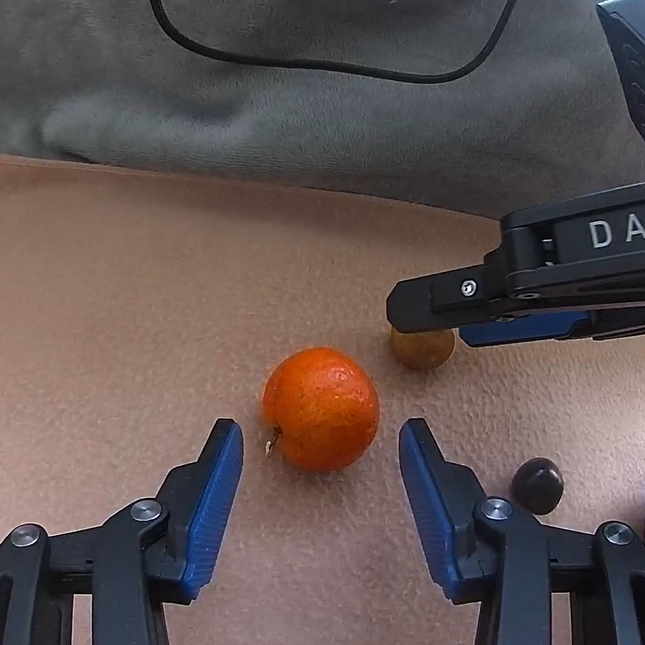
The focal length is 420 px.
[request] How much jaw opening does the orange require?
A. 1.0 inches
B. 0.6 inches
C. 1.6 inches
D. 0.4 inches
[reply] C.
